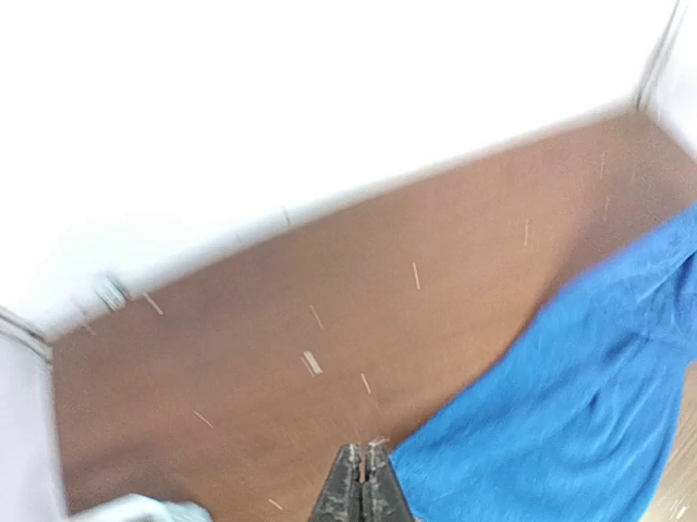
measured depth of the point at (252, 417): 13.1 inches.
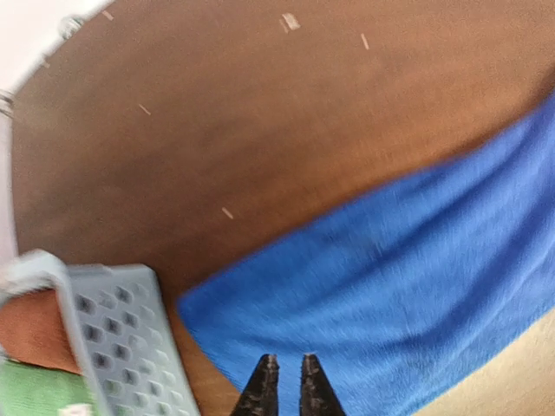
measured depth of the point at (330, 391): 2.7 inches.
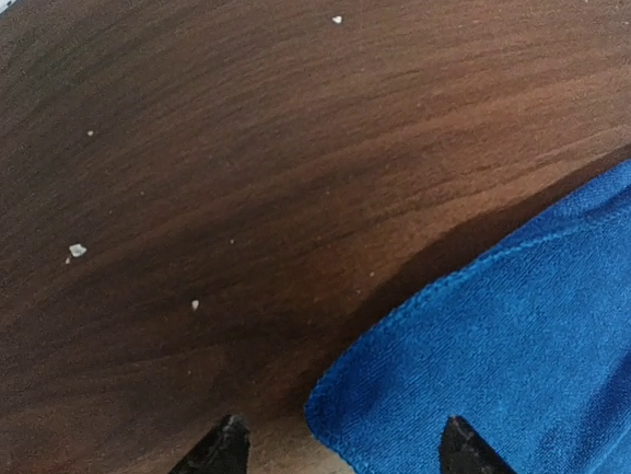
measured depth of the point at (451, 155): 5.0 inches.
